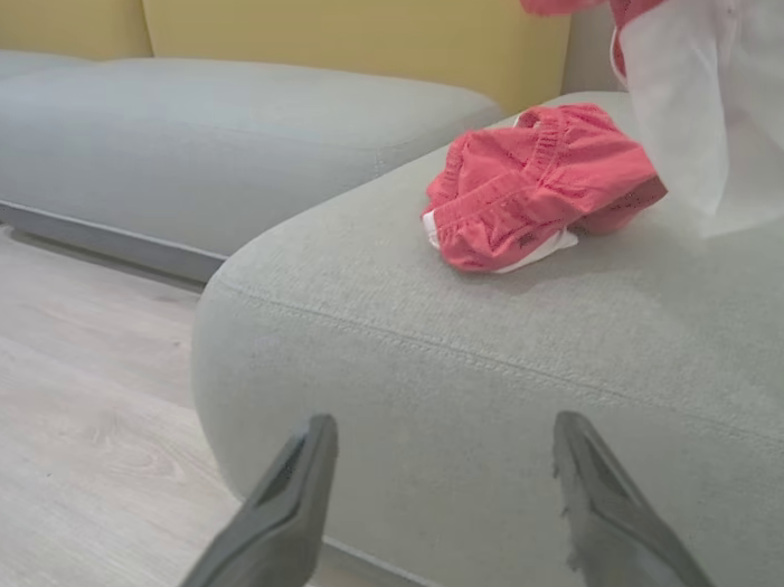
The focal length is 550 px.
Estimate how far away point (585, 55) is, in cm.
130.5
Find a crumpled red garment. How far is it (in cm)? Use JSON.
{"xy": [538, 183], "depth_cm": 39.1}
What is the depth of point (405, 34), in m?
1.29
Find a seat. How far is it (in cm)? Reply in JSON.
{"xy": [532, 370], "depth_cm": 37.0}
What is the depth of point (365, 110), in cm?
99.7
